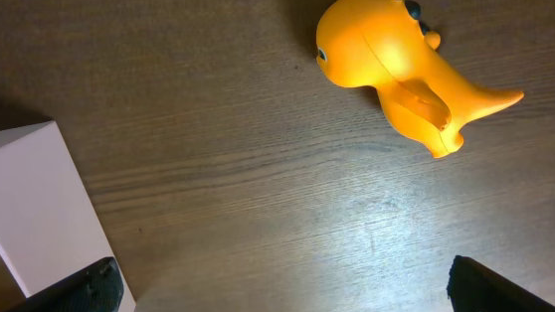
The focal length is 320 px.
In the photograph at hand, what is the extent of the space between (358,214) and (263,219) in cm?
9.4

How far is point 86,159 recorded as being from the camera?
25.7cm

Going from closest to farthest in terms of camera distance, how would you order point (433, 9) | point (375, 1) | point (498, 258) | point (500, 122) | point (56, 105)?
point (375, 1) < point (56, 105) < point (433, 9) < point (500, 122) < point (498, 258)

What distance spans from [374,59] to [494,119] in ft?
0.586

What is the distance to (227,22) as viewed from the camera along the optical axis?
241 mm

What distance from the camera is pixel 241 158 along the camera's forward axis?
10.94 inches

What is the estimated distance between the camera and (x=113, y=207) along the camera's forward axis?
274mm

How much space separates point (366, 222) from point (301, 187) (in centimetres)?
8.0

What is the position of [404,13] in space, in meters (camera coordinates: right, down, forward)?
(0.078, -0.087, 0.196)

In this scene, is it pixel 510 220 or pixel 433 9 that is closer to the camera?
pixel 433 9

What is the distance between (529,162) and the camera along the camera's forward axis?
0.328m

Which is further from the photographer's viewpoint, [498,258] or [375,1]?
[498,258]

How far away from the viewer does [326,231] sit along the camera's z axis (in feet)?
1.039

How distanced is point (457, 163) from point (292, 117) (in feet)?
0.568

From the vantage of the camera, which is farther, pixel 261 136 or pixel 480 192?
pixel 480 192

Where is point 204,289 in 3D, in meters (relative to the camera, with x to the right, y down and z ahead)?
(-0.072, 0.132, 0.316)

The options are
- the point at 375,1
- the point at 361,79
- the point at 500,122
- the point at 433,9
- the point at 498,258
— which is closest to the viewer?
the point at 375,1

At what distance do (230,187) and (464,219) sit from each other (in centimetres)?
25.1

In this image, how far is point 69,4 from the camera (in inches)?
8.71

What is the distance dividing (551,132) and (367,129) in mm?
197

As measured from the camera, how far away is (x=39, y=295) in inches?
2.76

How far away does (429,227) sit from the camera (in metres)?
0.336

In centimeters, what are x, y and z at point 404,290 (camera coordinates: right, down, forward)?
(14.3, 15.2, 36.0)
